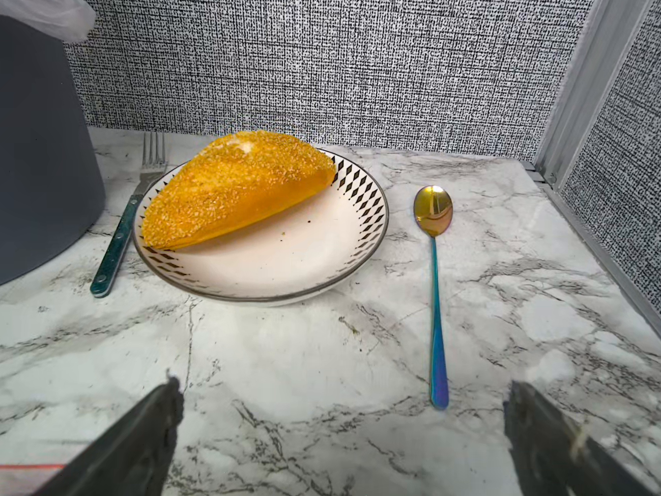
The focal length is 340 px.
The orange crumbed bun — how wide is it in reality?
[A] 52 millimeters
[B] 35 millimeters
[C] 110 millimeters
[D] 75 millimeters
[D] 75 millimeters
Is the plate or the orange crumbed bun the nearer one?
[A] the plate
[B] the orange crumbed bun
[B] the orange crumbed bun
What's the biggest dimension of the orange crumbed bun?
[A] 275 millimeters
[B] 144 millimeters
[B] 144 millimeters
